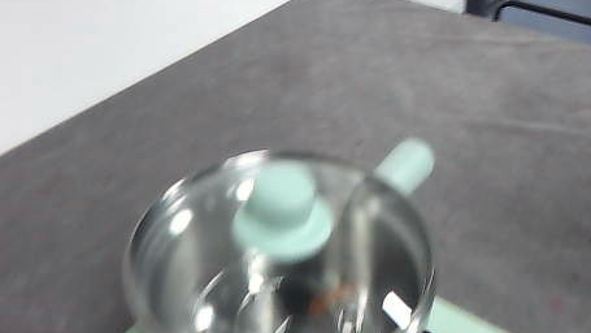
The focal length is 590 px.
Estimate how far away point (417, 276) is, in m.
0.308
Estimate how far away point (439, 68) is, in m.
0.762
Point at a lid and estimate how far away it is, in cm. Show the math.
Location: (285, 256)
Endpoints: (126, 255), (431, 283)
Span in pixels = √((431 - 126)² + (283 - 255)²) = 306 px
Physical span ≈ 15.5 cm
Depth = focal length × physical span / span in pixels = 590 × 15.5 / 306 = 29.9 cm
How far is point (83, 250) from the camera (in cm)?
50.9
